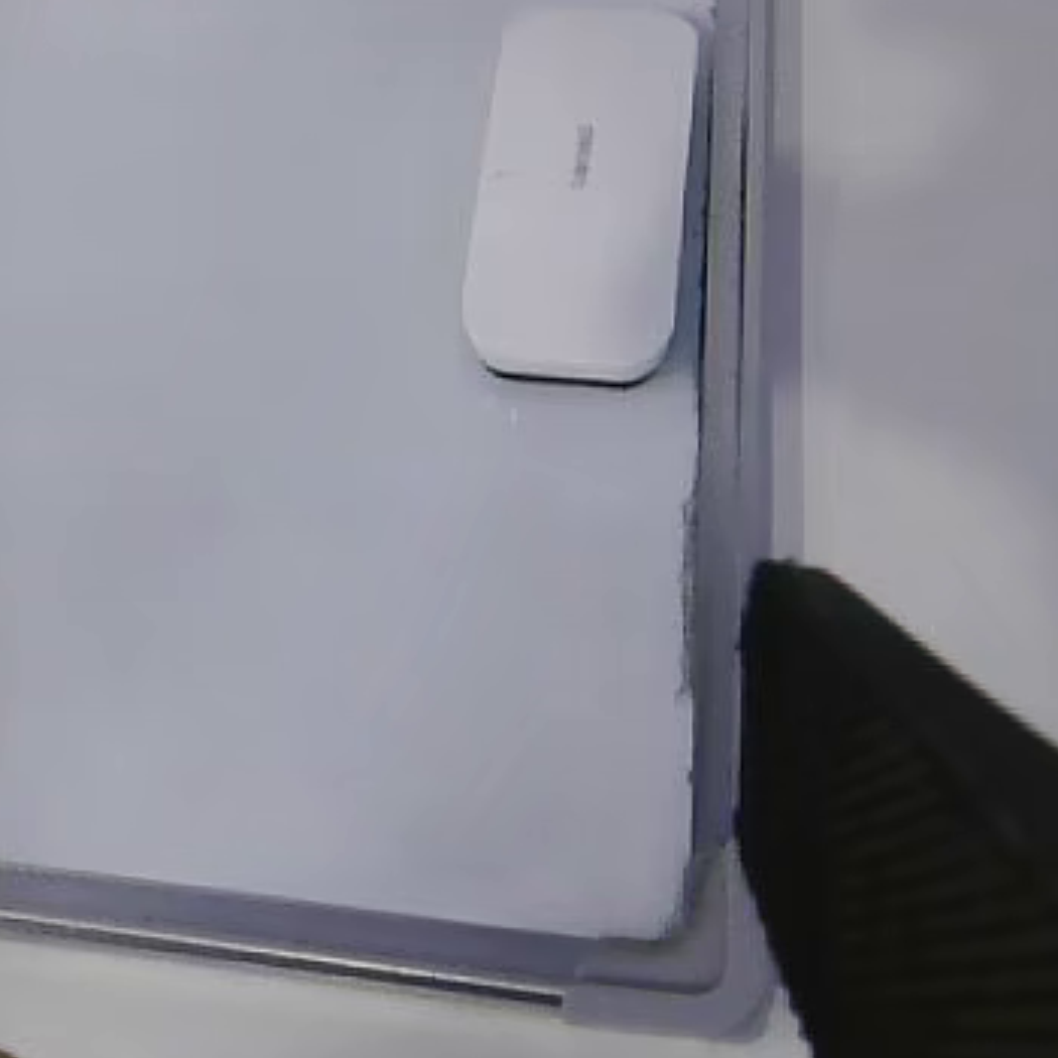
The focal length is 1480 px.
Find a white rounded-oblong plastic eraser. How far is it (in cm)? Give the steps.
Pixel: (581, 182)
Endpoints: (481, 184), (680, 201)
Span in pixels = √((680 − 481)² + (201 − 184)²) = 200 px
Actual span ≈ 6.0 cm
Depth = focal length × actual span / span in pixels = 1480 × 6.0 / 200 = 44.4 cm
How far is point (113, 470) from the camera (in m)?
0.458
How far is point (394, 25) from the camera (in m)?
0.525
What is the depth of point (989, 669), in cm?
39.6
